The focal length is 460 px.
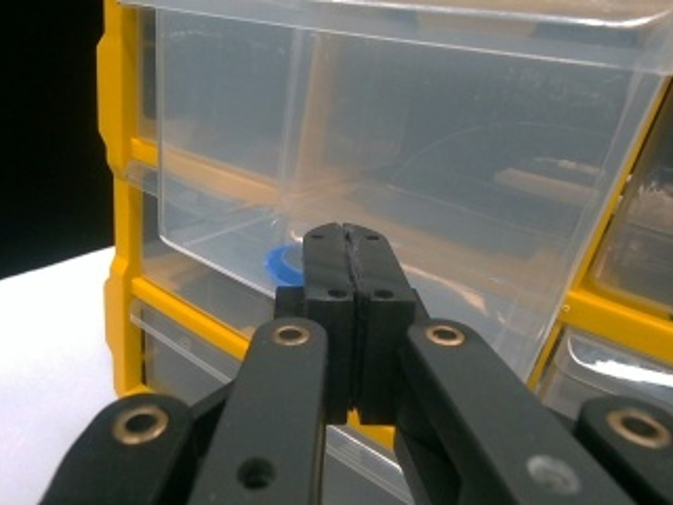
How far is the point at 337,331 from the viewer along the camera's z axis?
8.6 cm

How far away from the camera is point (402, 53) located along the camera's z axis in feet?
0.568

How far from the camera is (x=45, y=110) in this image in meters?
0.473

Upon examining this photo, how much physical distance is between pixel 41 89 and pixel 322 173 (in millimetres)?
424

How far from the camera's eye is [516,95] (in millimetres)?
156

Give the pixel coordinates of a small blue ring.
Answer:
[280,261]

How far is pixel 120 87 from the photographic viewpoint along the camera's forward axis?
25.1 centimetres

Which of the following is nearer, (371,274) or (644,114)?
(371,274)

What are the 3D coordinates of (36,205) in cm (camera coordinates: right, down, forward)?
(-34.6, -5.5, 50.2)

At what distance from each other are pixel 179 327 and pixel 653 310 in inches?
9.40

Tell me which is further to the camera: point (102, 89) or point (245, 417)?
point (102, 89)

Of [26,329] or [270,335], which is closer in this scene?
[270,335]

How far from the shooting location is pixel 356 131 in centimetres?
19.2

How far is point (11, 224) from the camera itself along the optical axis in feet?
1.594

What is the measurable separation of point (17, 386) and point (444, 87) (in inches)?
14.98

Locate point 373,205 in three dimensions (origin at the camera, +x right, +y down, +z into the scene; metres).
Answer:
(0.015, -0.020, 0.196)

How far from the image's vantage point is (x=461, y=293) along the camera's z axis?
0.606 feet

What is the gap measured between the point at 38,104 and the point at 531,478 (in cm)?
56.8
